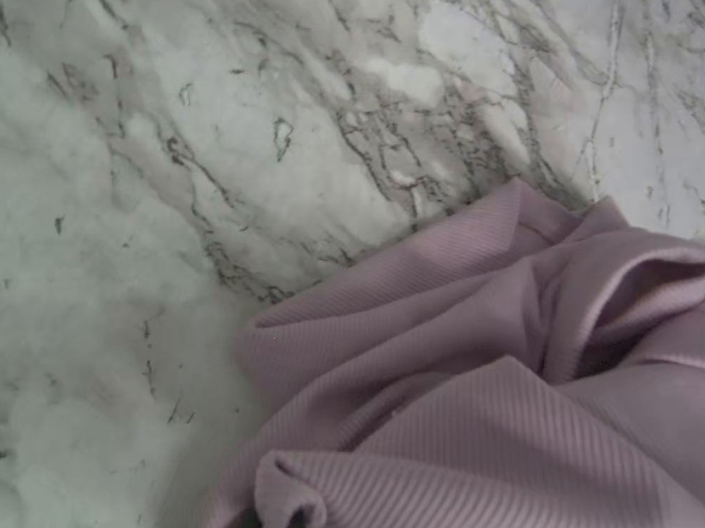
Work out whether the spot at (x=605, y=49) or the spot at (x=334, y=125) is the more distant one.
the spot at (x=605, y=49)
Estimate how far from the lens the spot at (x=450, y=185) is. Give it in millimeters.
216 millimeters
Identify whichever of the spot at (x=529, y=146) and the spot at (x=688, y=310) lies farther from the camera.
the spot at (x=529, y=146)
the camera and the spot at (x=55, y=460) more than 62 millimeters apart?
yes
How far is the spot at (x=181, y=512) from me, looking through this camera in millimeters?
136 millimeters
